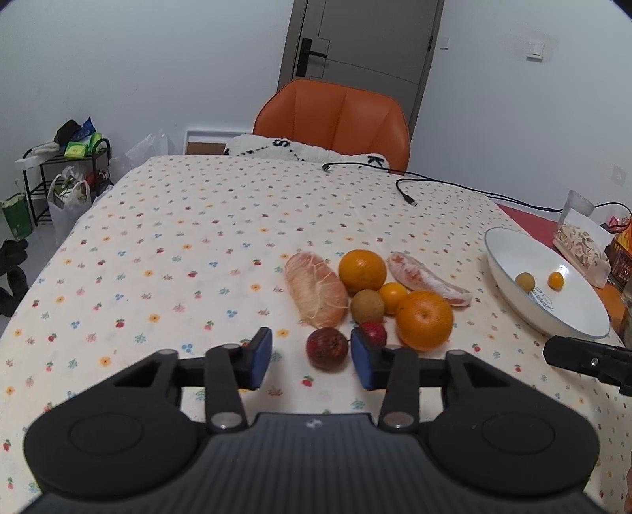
farther from viewpoint the spot at pixel (491,171) vs the group at pixel (367,307) = The spot at pixel (491,171)
